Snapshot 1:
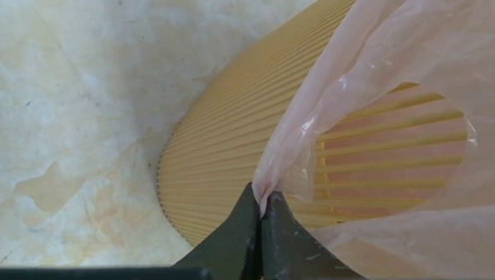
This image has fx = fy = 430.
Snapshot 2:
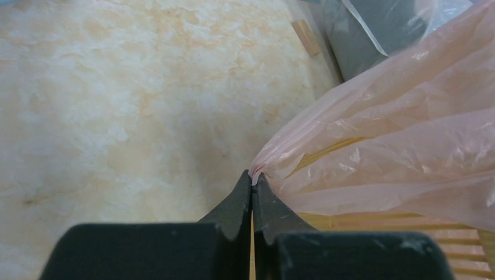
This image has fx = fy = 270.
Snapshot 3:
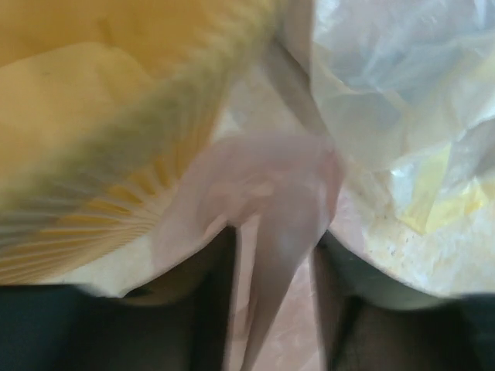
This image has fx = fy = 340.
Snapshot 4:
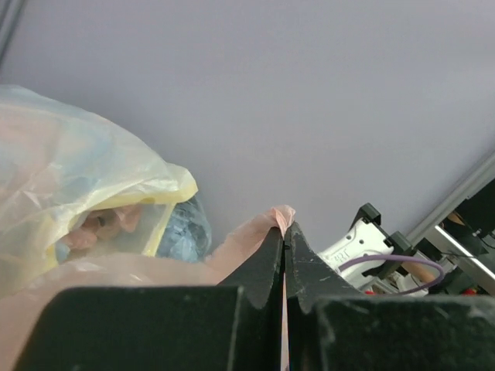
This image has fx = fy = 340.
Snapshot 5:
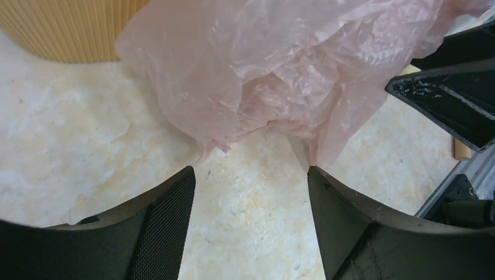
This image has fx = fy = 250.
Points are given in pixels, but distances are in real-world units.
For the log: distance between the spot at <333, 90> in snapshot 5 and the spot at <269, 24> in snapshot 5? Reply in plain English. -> ~105mm
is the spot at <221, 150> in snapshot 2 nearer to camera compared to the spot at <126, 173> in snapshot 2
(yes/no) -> No.
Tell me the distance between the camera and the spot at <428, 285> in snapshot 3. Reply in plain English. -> The camera is 370mm from the spot at <428, 285> in snapshot 3.
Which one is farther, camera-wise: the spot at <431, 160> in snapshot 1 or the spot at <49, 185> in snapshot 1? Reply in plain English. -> The spot at <49, 185> in snapshot 1 is the farther one.
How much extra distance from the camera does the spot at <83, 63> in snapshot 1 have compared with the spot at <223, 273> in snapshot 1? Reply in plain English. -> 231mm, approximately.
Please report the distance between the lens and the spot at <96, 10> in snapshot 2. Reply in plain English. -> The depth is 343mm.
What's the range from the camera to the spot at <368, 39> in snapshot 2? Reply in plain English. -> Depth: 461mm.
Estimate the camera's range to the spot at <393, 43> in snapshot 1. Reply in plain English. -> Close to 124mm.
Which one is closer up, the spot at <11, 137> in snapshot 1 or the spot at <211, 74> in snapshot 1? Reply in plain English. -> The spot at <11, 137> in snapshot 1 is closer.
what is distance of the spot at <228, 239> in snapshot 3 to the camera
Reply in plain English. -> Close to 124mm.
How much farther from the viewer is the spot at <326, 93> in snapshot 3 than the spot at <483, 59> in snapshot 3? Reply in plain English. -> 108mm farther.
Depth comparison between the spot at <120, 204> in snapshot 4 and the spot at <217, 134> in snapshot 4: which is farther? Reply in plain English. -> The spot at <217, 134> in snapshot 4 sits farther back.
